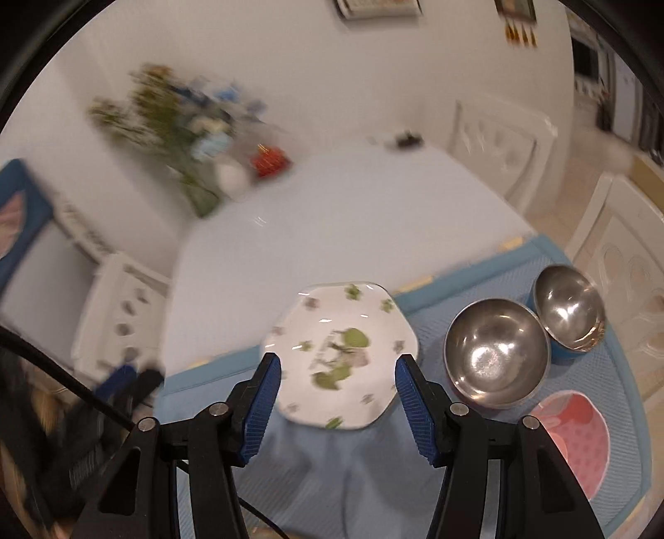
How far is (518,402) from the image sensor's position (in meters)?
0.179

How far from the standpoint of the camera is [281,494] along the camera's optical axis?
234 millimetres

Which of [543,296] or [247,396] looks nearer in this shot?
[247,396]

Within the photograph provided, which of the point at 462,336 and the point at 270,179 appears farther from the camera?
the point at 270,179

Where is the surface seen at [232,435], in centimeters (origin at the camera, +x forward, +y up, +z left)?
(7.1, -4.7, 3.4)

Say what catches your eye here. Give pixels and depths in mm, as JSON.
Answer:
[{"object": "steel bowl", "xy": [496, 353], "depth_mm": 232}]

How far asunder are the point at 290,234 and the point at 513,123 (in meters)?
0.565

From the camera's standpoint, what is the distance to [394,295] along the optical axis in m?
0.349

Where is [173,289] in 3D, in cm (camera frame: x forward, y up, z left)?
(53.5, 1.1, 38.9)

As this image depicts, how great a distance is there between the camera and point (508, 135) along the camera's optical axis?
399 millimetres

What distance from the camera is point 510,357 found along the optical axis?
0.734ft

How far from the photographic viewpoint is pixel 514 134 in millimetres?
376

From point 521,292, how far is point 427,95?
0.715m

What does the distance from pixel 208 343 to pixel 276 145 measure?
1.970ft

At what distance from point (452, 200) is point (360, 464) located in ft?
1.510

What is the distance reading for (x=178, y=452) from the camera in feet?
0.202

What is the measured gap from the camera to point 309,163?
662 millimetres

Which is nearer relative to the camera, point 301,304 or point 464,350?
point 464,350
